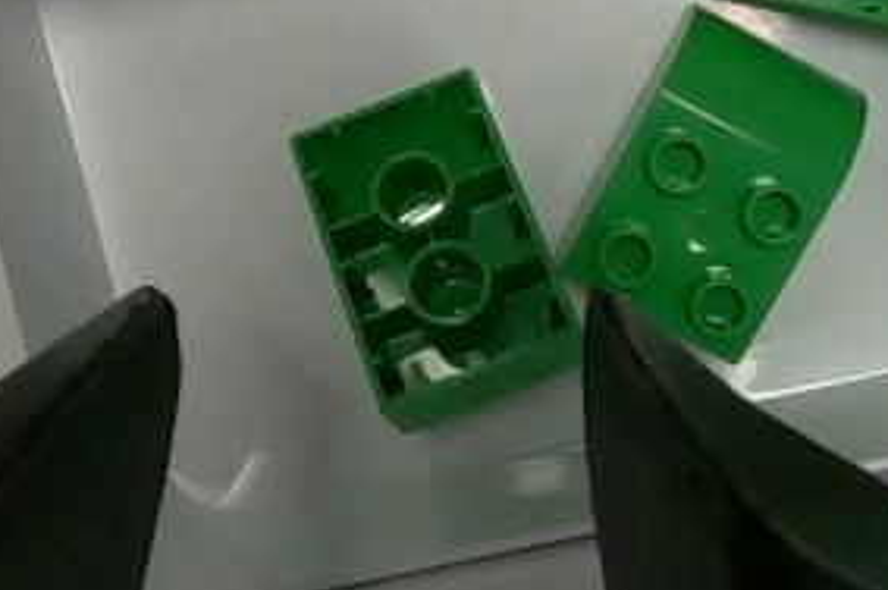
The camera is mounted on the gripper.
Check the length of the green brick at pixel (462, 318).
2.0 in

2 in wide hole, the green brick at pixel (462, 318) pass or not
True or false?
true

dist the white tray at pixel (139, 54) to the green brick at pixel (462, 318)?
2.9 in

